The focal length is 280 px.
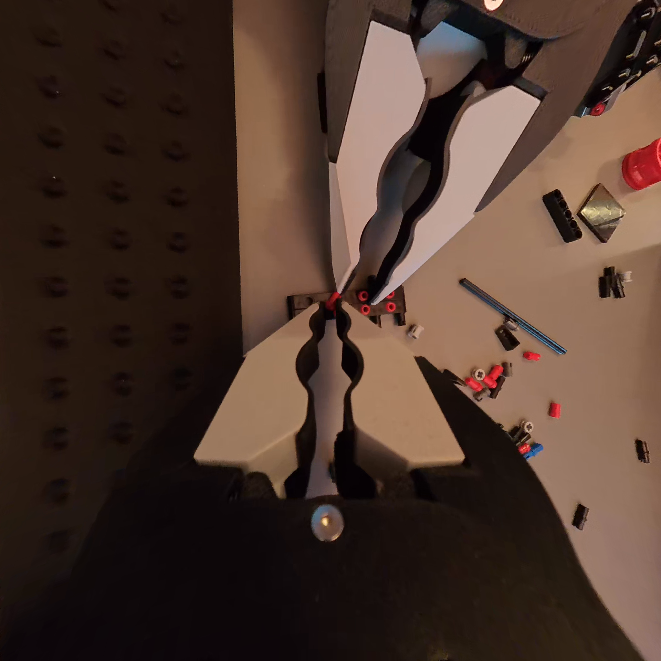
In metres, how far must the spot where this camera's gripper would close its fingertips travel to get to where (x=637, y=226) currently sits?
0.26

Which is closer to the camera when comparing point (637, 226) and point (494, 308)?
point (494, 308)

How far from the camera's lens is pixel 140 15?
0.13m

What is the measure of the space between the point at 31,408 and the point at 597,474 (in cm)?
34.4

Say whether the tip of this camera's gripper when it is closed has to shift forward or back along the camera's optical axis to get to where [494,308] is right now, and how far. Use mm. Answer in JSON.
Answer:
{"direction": "forward", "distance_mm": 36}

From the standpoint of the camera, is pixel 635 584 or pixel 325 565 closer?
pixel 325 565

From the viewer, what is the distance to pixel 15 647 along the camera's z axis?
11.3 cm

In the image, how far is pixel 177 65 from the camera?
0.13m

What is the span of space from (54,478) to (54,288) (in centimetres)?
8.1

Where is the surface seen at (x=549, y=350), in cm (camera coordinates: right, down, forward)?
(15.8, 1.4, 19.9)

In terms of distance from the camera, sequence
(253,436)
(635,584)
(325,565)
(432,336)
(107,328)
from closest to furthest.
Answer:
(325,565), (253,436), (107,328), (432,336), (635,584)

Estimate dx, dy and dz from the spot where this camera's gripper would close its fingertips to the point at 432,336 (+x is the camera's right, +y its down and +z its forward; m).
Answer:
(0.066, 0.019, 0.028)

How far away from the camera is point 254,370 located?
8.9cm

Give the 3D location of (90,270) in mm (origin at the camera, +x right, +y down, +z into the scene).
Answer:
(-106, -27, 123)

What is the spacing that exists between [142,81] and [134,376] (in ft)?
0.45

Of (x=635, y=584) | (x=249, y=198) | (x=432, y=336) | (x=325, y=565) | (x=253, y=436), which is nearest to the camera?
(x=325, y=565)

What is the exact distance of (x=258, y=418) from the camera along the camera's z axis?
0.07m

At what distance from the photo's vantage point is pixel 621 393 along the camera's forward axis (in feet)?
0.70

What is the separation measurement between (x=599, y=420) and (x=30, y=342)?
0.34 meters

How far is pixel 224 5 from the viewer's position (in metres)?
0.15

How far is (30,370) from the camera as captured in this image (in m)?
0.12

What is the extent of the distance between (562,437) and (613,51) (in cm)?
24.0

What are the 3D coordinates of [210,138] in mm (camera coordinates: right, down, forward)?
(-60, -96, 138)

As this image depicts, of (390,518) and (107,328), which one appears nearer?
(390,518)

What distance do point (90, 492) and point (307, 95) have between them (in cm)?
23.4

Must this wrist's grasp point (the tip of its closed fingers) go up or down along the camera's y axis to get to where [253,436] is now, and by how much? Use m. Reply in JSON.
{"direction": "down", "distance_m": 0.041}

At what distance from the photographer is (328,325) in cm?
16.5
